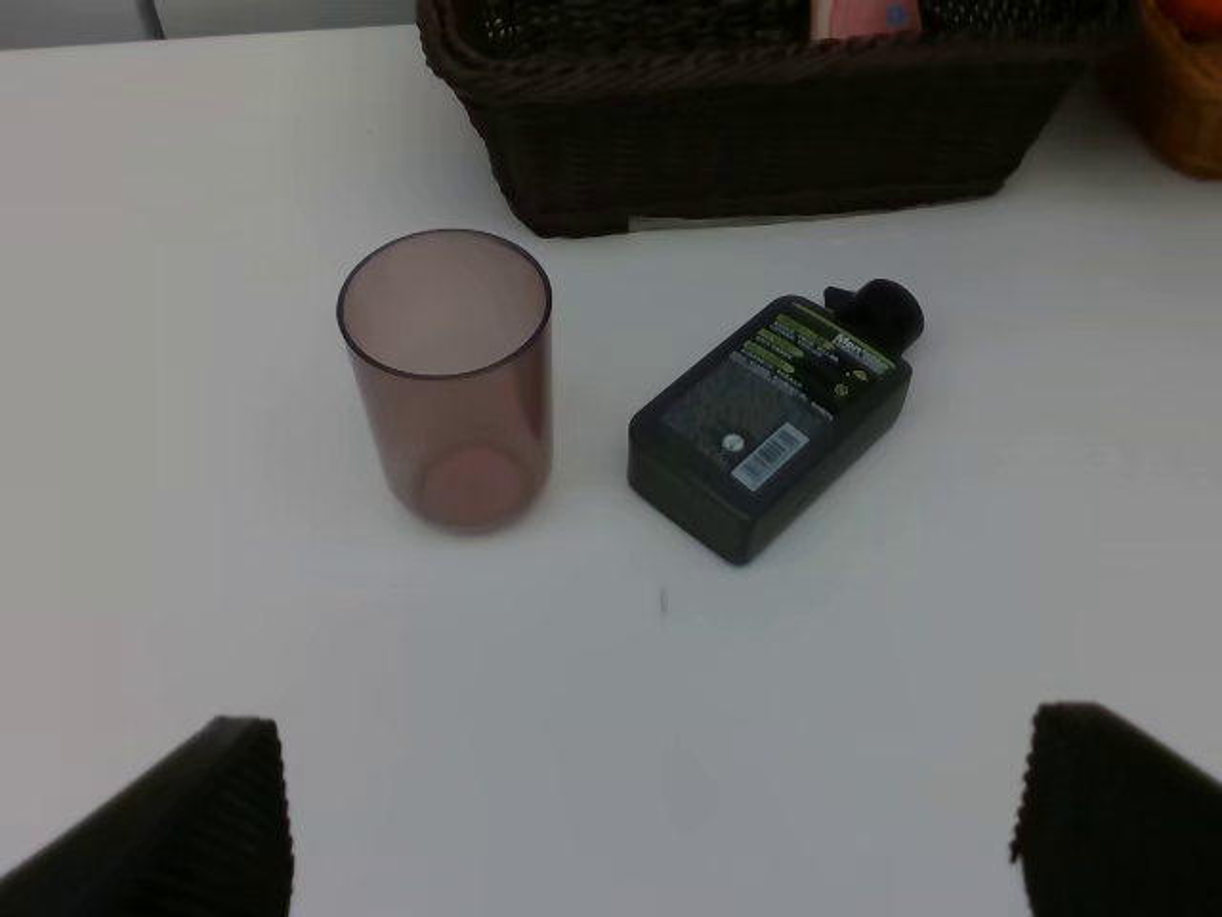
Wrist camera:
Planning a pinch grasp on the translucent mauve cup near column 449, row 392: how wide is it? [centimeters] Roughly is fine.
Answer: 6 centimeters
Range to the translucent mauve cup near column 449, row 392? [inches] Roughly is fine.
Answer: 14 inches
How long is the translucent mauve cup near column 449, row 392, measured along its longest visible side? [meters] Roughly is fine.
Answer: 0.11 meters
